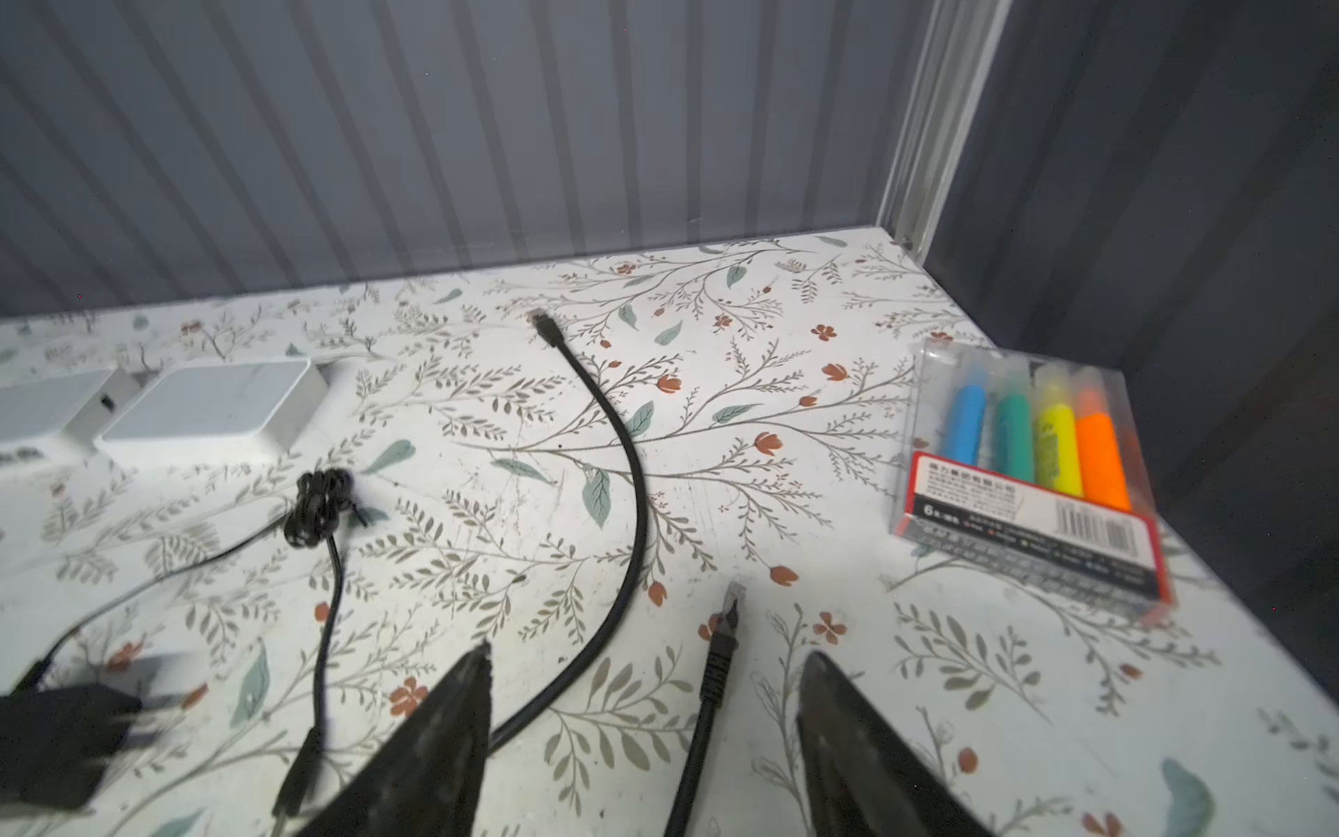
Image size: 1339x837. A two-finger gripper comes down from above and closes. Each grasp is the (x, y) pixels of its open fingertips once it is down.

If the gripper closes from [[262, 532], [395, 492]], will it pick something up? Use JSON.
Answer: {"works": true}

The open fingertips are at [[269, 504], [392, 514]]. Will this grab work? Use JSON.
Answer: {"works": true}

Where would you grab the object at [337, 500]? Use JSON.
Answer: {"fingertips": [[287, 482], [370, 552]]}

